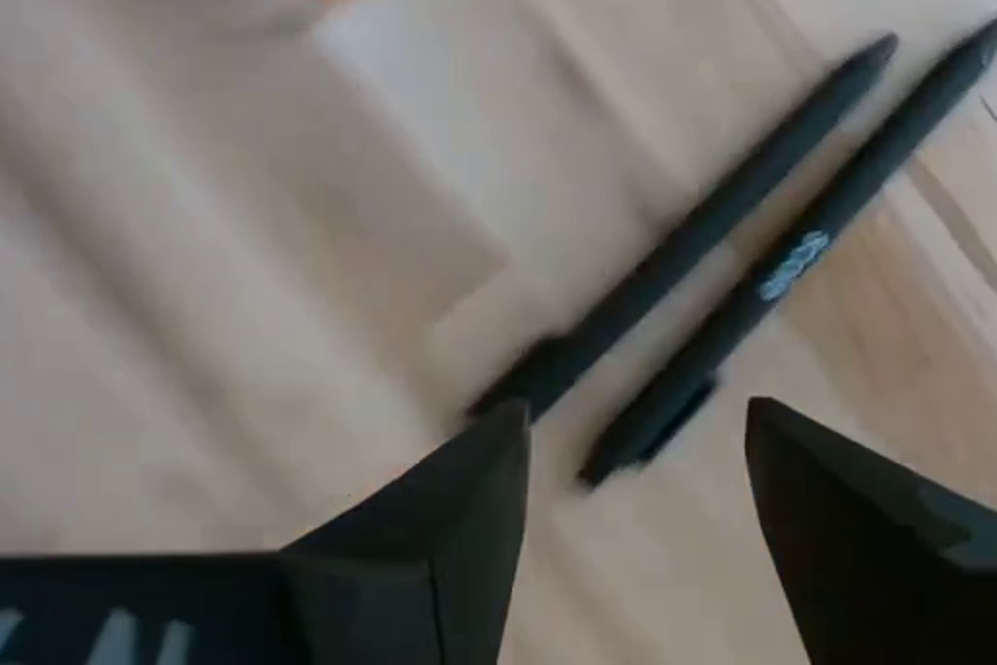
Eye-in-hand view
Query: Is the black pen seen at (679,386) to the gripper's left or to its right? Format: JSON
Result: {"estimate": "right"}
Query: What's the approach-axis offset to the black pen seen at (679,386) from the fingertips in mm? Format: JSON
Result: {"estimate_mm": 41}
